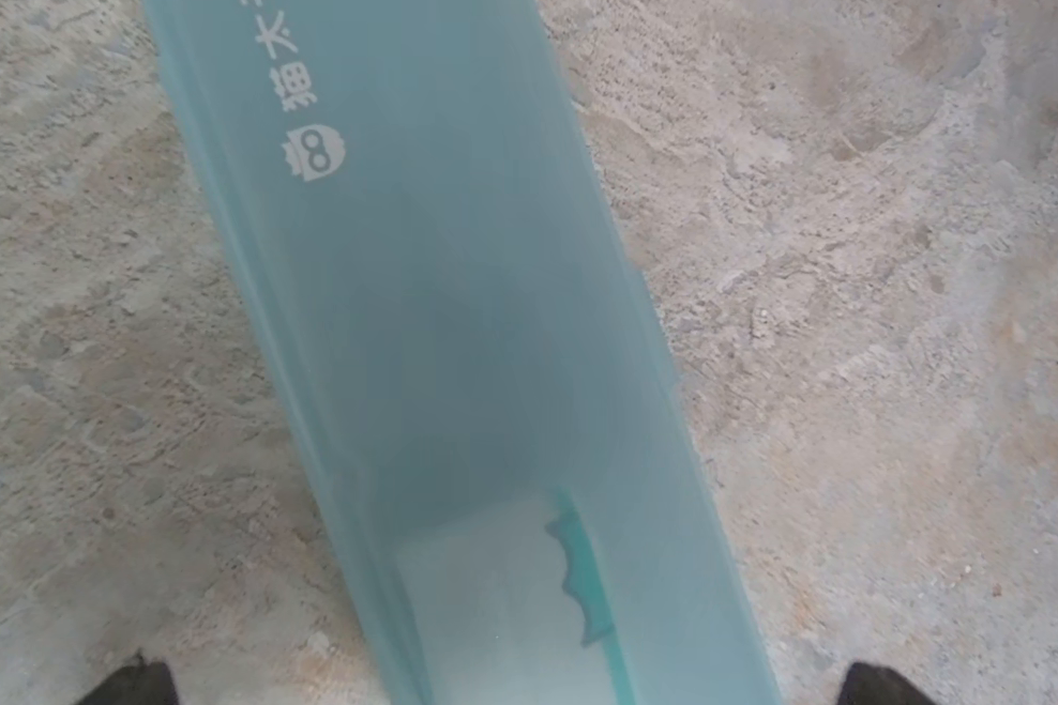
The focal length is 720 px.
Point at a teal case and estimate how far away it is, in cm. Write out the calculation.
Pixel: (449, 309)
Endpoints: (294, 440), (653, 310)
Apparent size = √((653 − 294)² + (440 − 310)²) = 382 px
Real size ≈ 8.1 cm
Depth = focal length × real size ÷ apparent size = 720 × 8.1 ÷ 382 = 15.3 cm
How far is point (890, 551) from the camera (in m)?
0.185
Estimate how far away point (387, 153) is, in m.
0.140
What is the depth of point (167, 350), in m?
0.135
